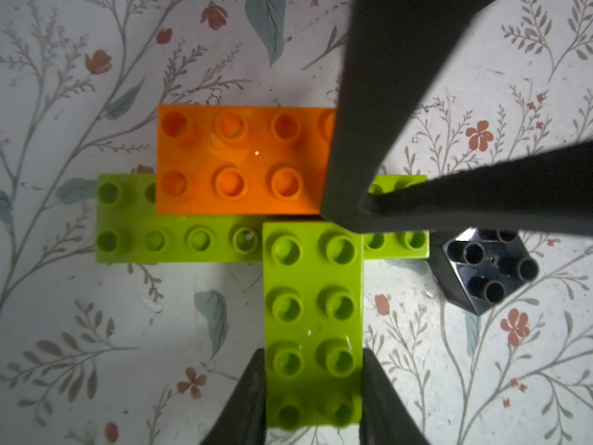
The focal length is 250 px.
> Say someone nudges the black square straight away from the middle of the picture. Would it slide left or right?
right
> To back away from the black square, should the gripper move toward the right or left side of the image?
left
> Suppose the crosswise lime brick at column 312, row 301 was accidentally set down in the long lime brick at column 179, row 239's spot. To return it, should it go right or left in this view?
right
> If the crosswise lime brick at column 312, row 301 were pulled directly toward the long lime brick at column 179, row 239, would it move to the left or right in the image?
left
